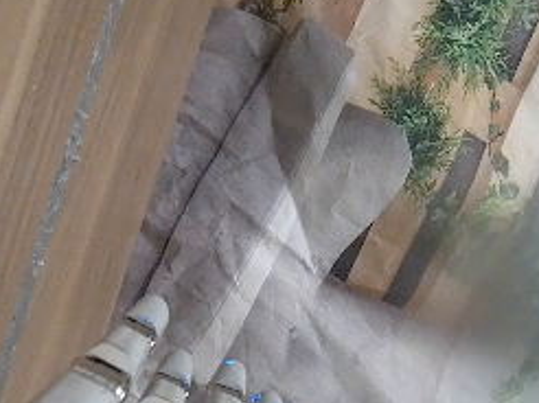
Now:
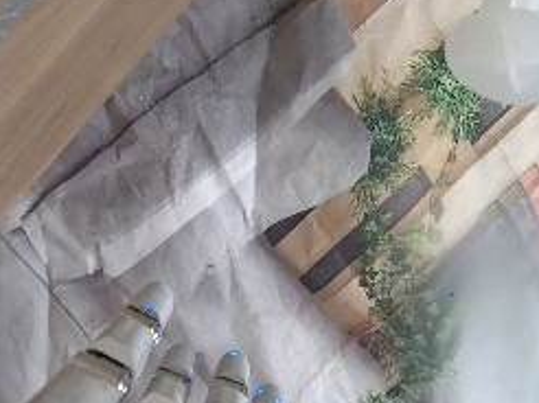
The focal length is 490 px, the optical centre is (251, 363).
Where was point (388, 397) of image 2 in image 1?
[523, 375]
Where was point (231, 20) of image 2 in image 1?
[225, 93]
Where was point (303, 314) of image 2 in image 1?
[400, 332]
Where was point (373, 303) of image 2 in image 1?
[470, 289]
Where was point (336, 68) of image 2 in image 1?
[343, 83]
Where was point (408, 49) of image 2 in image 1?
[407, 26]
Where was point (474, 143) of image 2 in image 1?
[512, 79]
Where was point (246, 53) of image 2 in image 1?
[250, 114]
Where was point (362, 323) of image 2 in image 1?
[465, 313]
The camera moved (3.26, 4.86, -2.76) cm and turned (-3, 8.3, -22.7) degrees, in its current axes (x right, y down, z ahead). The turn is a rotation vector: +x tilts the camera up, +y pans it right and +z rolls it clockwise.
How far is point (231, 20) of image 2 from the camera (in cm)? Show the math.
Match in image 1: (225, 93)
Lens distortion: small, but non-square pixels can throw off triangulation
Depth ≈ 55.9 cm
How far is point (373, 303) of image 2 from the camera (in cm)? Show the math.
Match in image 1: (470, 289)
Lens distortion: small, but non-square pixels can throw off triangulation
Depth ≈ 63.0 cm
